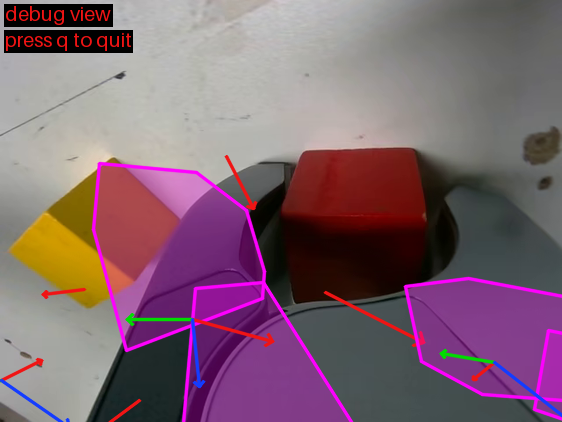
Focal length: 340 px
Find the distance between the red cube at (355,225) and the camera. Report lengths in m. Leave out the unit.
0.095
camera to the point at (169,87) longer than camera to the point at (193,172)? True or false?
false
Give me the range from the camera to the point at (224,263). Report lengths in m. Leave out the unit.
0.079
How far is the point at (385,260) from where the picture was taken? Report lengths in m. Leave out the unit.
0.100
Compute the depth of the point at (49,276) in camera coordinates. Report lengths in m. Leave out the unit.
0.145
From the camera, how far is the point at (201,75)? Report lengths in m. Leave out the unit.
0.117
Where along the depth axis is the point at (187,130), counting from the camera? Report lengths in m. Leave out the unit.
0.131
